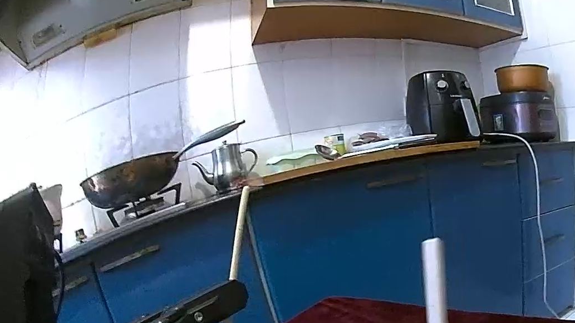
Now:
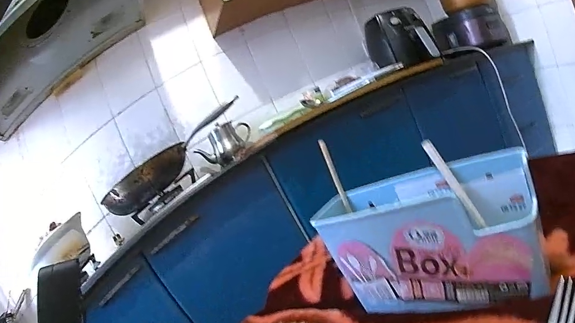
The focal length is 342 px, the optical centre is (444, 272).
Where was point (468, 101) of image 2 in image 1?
[497, 197]
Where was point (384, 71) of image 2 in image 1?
[414, 139]
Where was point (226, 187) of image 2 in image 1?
[199, 225]
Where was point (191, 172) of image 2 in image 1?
[177, 187]
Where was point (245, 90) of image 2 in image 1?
[266, 114]
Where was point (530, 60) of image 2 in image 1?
[574, 163]
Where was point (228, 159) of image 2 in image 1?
[225, 185]
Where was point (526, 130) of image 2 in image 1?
[551, 241]
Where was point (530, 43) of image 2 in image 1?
out of view
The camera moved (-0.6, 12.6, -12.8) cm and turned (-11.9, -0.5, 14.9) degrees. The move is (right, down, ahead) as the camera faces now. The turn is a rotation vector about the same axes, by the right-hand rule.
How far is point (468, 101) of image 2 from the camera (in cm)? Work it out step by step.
In image 1: (497, 197)
Lens distortion: too large to triangulate
Depth by eye ≈ 111.4 cm
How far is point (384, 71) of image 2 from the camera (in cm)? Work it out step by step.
In image 1: (414, 139)
Lens distortion: too large to triangulate
Depth by eye ≈ 95.1 cm
